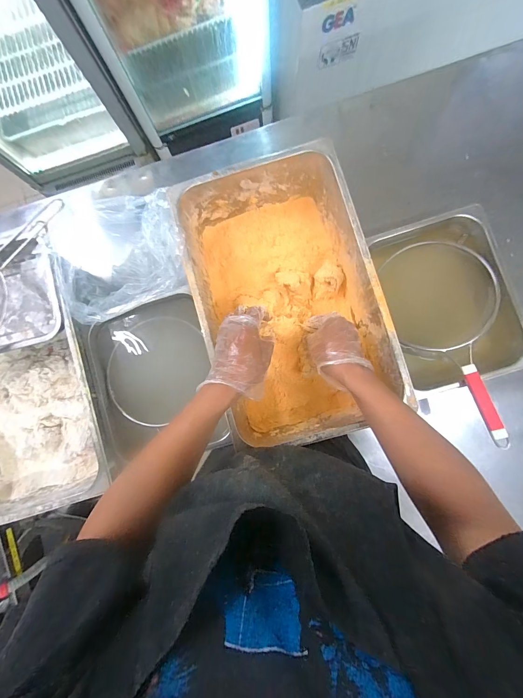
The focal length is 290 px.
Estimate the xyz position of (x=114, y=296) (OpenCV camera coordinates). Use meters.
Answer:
(-0.290, -0.105, 0.582)

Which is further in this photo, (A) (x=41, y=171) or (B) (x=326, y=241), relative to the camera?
(A) (x=41, y=171)

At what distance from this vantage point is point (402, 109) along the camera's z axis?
700 mm

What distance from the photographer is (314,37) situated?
0.90 m

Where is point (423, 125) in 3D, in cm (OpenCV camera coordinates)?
(38.1, -52.7, 69.4)

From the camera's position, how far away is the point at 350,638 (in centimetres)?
18.5

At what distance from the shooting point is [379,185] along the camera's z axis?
729mm

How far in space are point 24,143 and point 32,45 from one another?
317mm

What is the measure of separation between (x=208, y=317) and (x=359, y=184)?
1.732 feet

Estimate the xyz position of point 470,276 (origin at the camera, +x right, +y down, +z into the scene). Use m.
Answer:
(0.408, -0.142, 0.576)

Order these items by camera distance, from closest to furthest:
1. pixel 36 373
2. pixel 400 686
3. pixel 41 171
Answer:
pixel 400 686 → pixel 36 373 → pixel 41 171

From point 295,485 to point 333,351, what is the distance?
0.755ft

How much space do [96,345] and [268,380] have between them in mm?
360

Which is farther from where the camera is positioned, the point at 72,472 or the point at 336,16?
the point at 336,16

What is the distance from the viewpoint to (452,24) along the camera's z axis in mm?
1203

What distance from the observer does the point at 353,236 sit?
54.2 centimetres

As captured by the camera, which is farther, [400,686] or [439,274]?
[439,274]

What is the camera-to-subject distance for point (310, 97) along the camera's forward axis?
1043mm

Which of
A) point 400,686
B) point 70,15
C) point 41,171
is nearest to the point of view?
point 400,686

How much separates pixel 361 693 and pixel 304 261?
2.087 ft

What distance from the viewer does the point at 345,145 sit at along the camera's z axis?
71.5cm

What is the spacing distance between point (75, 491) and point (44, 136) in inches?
53.43

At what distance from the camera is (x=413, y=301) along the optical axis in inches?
26.95
